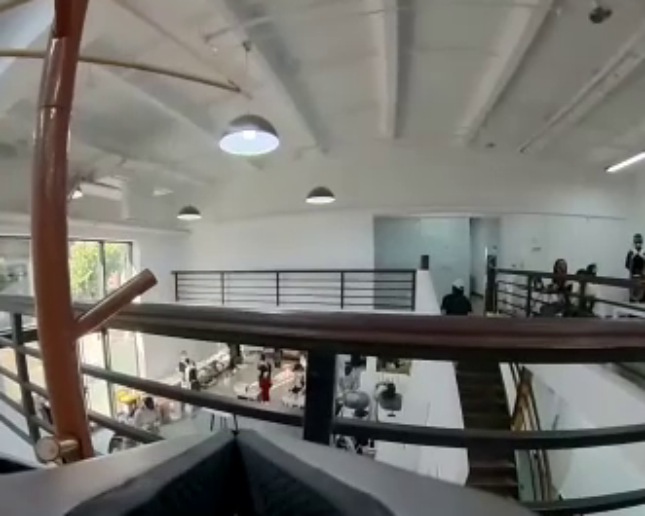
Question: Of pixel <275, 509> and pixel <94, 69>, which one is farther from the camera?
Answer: pixel <94, 69>

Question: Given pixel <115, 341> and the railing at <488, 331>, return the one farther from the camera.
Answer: pixel <115, 341>

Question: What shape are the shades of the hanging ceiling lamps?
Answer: dome-shaped

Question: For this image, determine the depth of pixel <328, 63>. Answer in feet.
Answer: 12.4 feet

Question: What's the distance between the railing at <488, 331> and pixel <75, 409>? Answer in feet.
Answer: 2.0 feet

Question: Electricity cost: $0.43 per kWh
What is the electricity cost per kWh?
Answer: $0.43

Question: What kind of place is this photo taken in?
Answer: an indoor upper level overlooking a workspace

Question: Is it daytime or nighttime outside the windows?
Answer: daytime

